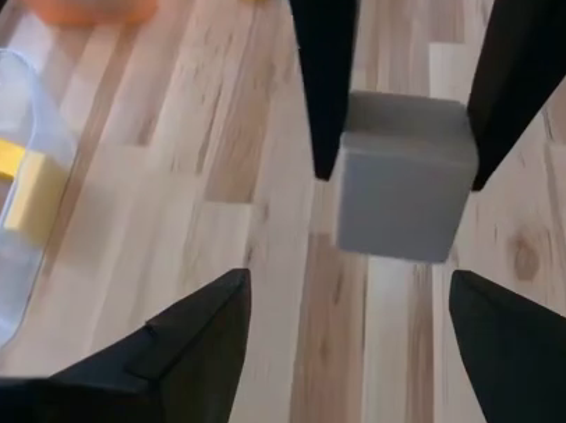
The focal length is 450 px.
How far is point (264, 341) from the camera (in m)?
0.291
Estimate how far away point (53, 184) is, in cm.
32.8
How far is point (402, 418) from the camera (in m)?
0.270
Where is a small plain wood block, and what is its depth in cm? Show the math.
Pixel: (31, 216)
Edge pixels: (25, 237), (48, 158)
Size in pixels = sqrt((48 - 25)^2 + (237 - 158)^2) = 82 px
Physical size ≈ 5.9 cm
Depth = focal length * physical size / size in pixels = 450 * 5.9 / 82 = 32.4 cm
